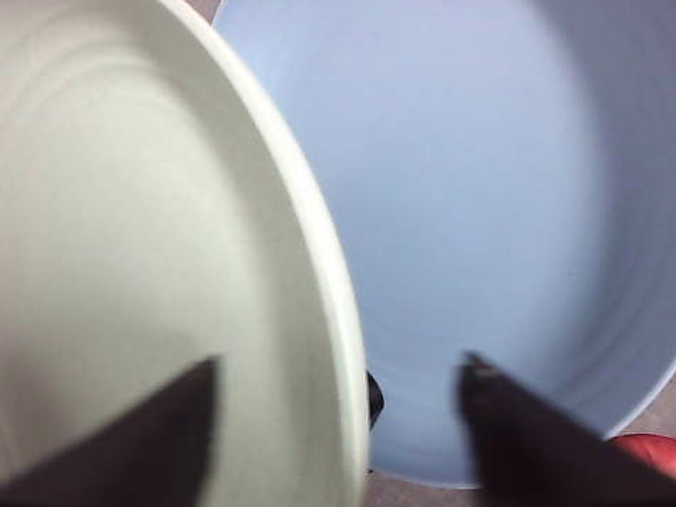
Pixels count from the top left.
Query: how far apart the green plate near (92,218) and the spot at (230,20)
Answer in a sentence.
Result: That's roughly 10.6cm.
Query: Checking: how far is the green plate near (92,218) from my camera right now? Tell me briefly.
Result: Somewhere near 18.9cm.
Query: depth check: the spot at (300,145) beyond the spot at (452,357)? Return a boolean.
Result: true
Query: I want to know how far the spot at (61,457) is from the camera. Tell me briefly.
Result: Maybe 9.0cm.
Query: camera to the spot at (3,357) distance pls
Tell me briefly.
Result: About 21.8cm.
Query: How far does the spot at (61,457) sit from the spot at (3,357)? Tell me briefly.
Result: Best guess: 14.8cm.
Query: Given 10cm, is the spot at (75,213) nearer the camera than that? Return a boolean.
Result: false
